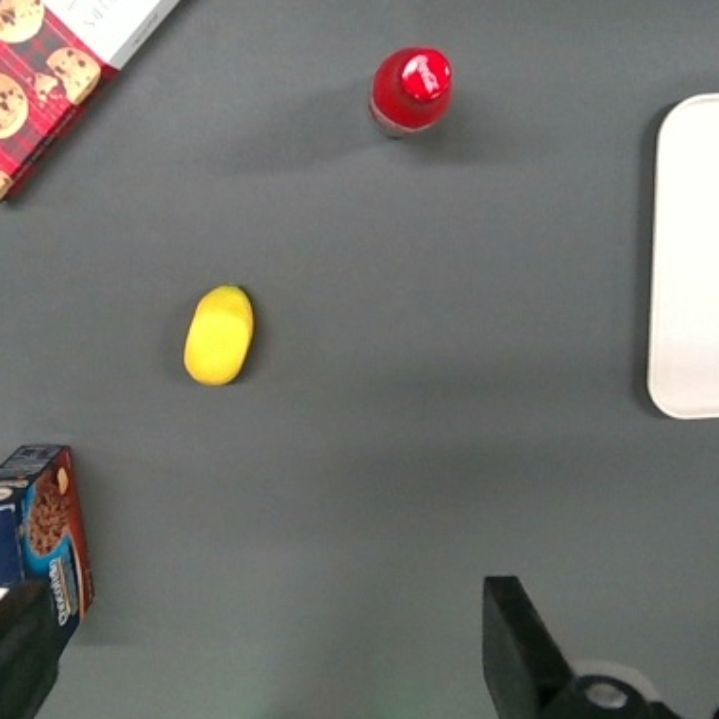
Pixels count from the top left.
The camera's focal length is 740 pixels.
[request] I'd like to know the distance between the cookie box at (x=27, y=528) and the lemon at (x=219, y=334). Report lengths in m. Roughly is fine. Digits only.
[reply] 0.20
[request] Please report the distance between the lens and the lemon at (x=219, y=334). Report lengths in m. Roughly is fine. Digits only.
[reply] 0.58
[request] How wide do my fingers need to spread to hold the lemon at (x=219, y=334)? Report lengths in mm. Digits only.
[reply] 49
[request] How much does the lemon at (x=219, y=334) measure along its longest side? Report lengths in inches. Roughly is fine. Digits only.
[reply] 3
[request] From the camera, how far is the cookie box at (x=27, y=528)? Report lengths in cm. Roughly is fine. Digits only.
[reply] 55
